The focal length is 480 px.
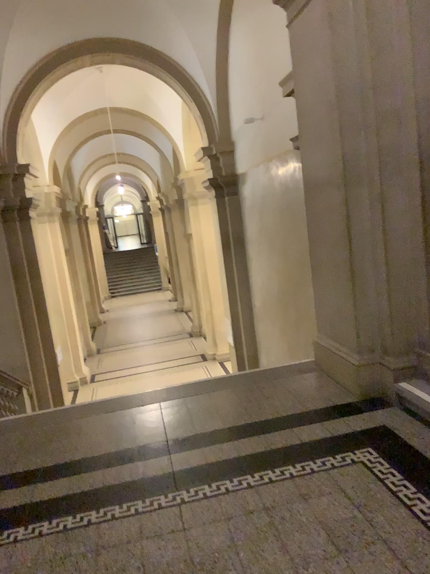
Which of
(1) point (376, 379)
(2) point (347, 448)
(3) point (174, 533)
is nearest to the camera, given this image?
(3) point (174, 533)

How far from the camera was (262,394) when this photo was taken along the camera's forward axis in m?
3.73

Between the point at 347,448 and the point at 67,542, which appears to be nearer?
the point at 67,542

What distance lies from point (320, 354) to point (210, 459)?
62.0 inches

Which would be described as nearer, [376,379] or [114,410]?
[376,379]

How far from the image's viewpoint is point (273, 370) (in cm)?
429

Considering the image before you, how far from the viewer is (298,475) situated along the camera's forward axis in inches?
101

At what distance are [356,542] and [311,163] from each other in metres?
2.53

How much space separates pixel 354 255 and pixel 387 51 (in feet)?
4.27

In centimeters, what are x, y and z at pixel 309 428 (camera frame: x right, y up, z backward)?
(60, -92, -309)

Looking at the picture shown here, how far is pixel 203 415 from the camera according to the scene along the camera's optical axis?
3484mm

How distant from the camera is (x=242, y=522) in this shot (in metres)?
2.24

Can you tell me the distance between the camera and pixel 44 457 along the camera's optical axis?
3.12 m

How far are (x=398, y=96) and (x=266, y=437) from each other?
7.51 feet

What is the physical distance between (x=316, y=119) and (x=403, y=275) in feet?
4.17

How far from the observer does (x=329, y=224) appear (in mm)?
3564

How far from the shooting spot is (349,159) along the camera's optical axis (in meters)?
3.26

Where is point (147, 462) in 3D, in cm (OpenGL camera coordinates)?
(-42, -108, -292)

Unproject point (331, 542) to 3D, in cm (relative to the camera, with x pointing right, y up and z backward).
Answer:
(49, -109, -203)

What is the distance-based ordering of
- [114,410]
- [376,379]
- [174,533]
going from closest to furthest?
[174,533], [376,379], [114,410]

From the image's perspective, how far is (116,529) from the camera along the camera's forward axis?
232cm

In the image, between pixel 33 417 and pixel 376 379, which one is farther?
pixel 33 417

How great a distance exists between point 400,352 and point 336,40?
2.10m
